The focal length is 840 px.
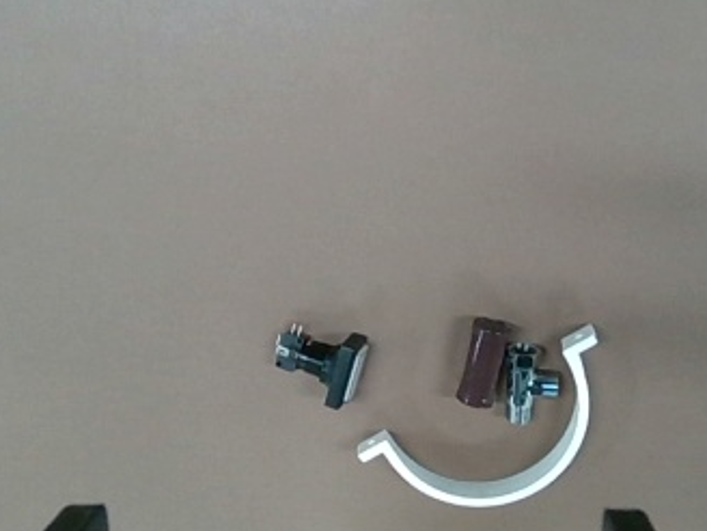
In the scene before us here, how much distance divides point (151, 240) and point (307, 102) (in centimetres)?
15.7

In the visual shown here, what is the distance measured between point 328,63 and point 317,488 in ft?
1.076

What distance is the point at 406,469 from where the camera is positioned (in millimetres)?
632

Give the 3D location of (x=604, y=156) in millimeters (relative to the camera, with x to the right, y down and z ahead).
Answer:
(177, -77, 575)

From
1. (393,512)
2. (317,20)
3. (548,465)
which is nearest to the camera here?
(317,20)

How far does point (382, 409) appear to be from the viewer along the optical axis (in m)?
0.644

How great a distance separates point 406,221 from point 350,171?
5.4 cm

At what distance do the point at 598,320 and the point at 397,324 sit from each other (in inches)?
5.82

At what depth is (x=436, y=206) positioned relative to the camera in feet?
1.963

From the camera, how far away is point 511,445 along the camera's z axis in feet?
2.097

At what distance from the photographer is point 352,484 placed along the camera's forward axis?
663 millimetres

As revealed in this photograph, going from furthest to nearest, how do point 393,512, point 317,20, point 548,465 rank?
point 393,512, point 548,465, point 317,20

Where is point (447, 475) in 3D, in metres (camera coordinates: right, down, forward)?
(0.074, 0.163, 0.652)

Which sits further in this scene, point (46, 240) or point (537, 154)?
point (46, 240)

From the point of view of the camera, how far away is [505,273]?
605mm

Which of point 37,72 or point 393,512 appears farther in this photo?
point 393,512

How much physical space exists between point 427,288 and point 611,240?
5.38 inches

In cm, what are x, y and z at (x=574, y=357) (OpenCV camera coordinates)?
(15.8, 6.5, 58.8)

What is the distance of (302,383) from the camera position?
25.42 inches

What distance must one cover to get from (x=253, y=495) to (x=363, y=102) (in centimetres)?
32.2

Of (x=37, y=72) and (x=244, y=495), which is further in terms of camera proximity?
(x=244, y=495)

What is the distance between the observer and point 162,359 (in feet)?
2.147

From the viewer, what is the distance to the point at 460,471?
65.0 cm
